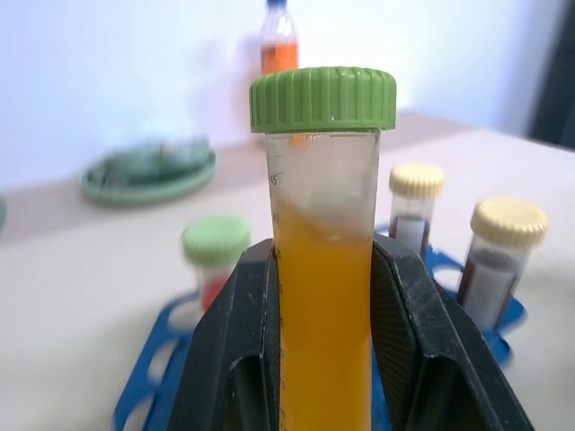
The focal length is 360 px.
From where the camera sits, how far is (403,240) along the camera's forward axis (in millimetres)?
262

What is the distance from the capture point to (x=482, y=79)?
964 millimetres

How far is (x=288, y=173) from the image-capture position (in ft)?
0.26

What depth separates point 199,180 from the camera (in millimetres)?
516

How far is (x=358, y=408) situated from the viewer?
0.10m

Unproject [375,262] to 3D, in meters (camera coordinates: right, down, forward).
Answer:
(0.021, 0.011, 0.085)

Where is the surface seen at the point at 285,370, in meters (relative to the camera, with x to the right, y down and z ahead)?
(-0.001, 0.041, 0.094)

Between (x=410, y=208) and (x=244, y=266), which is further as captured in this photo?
(x=410, y=208)

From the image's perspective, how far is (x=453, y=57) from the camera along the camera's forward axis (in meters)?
0.88

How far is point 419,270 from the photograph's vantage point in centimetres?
7.5

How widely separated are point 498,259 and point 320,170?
16.5 cm

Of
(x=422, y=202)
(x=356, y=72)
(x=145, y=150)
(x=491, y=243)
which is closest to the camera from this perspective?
(x=356, y=72)

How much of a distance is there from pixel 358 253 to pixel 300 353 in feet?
0.10

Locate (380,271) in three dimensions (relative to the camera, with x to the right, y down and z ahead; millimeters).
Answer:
(21, 12, 81)

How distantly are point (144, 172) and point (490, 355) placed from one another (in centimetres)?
51.0

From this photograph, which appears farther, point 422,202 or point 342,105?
point 422,202

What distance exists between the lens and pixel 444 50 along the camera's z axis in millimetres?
854

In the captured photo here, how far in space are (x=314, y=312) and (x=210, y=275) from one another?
0.390 feet

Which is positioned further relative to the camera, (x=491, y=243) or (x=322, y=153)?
(x=491, y=243)

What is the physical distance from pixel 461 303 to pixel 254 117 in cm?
20.1

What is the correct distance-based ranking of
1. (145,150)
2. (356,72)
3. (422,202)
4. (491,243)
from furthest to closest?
(145,150)
(422,202)
(491,243)
(356,72)

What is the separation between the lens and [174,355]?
22.2 centimetres
